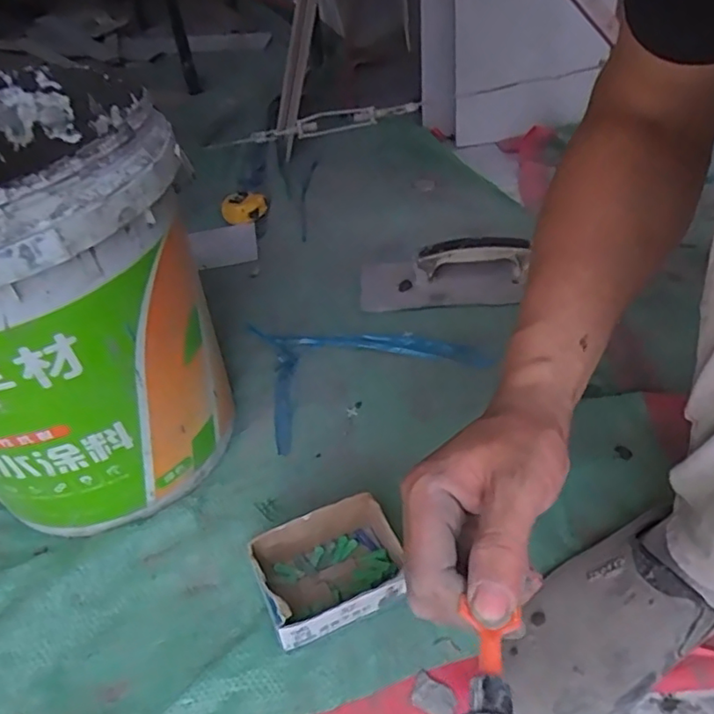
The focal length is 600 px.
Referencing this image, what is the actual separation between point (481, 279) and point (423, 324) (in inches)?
5.08

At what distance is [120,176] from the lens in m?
0.429

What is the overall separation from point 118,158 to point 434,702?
18.53 inches

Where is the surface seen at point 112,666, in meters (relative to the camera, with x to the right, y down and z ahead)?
(-0.208, 0.263, 0.512)

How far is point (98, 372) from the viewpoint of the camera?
486 mm

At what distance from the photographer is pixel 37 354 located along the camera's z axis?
445 millimetres

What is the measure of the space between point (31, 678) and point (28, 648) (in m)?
0.025

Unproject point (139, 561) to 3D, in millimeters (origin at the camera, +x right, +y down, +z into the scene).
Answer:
(-208, 195, 574)

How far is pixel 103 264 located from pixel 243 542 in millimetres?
288

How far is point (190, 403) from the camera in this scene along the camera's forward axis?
0.592 meters

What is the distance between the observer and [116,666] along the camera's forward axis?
511 millimetres

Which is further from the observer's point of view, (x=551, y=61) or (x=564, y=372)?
(x=551, y=61)

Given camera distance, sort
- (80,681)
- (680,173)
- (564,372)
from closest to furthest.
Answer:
(564,372)
(680,173)
(80,681)

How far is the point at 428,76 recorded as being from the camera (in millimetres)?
1226

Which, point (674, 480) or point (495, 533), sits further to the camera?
point (674, 480)

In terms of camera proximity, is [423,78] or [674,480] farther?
[423,78]

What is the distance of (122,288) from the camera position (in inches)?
18.45

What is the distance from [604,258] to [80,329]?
38.0 centimetres

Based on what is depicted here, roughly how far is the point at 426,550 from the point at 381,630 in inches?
9.38

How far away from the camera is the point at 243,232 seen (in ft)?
3.379

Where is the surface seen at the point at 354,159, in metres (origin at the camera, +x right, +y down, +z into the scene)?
(-0.005, -0.421, 1.281)

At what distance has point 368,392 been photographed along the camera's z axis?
718 millimetres

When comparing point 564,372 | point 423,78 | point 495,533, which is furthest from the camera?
point 423,78
